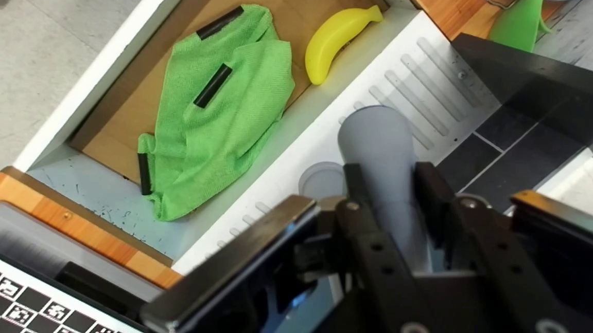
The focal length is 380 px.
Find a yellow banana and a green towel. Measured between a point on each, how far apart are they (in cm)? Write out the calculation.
Yellow banana: pixel (342, 28), depth ≈ 37.0 cm
Green towel: pixel (202, 149), depth ≈ 37.7 cm
Gap in the image plane ≈ 18.3 cm
Depth gap = 37.7 - 37.0 = 0.7 cm
Straight-line distance = √(gap in the image plane² + depth gap²) = √(18.3² + 0.7²) = 18.3 cm
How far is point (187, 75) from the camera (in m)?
0.366
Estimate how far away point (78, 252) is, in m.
0.330
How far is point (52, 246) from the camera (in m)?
0.321
